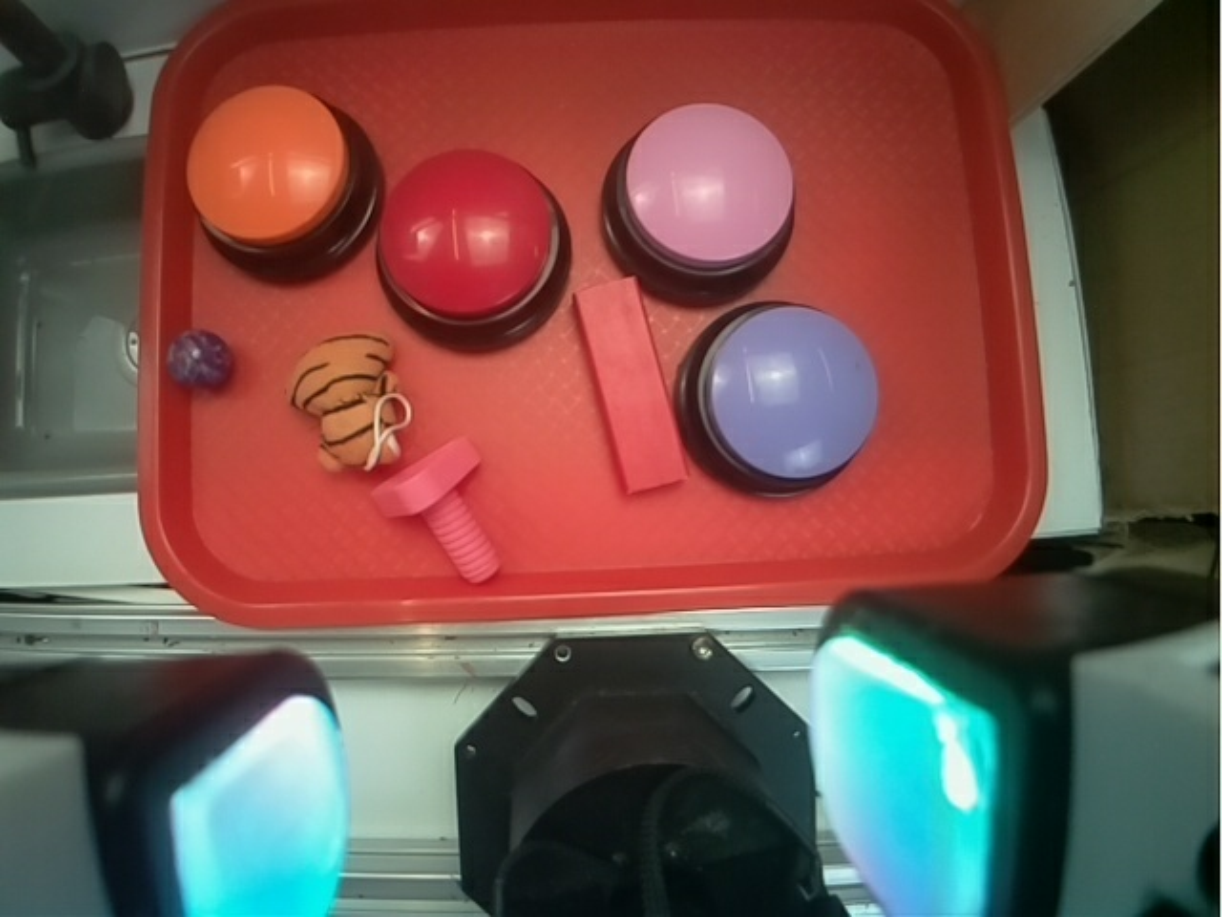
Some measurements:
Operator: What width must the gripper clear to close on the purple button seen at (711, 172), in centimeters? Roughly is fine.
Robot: 7 centimeters
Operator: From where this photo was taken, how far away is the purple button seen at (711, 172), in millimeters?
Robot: 256 millimeters
